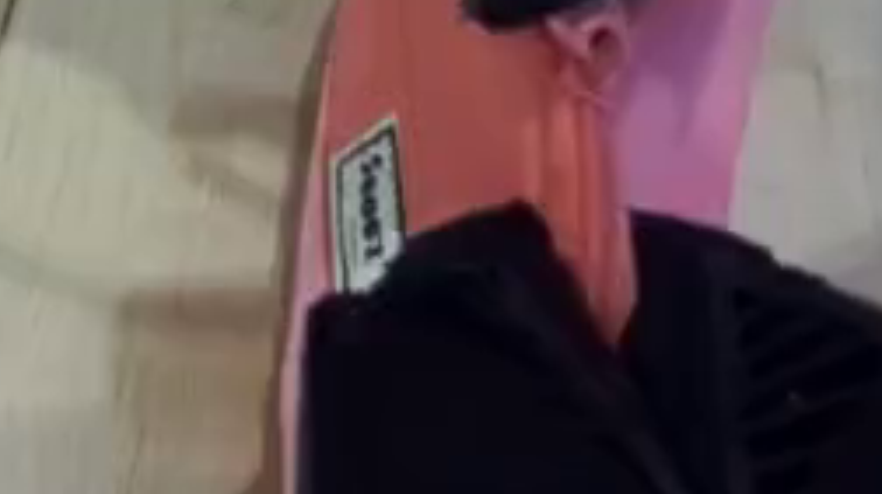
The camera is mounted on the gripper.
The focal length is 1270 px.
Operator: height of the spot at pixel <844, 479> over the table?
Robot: 17.1 cm.
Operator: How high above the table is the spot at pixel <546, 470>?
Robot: 16.7 cm.
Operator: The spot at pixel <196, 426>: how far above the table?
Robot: 0.0 cm.
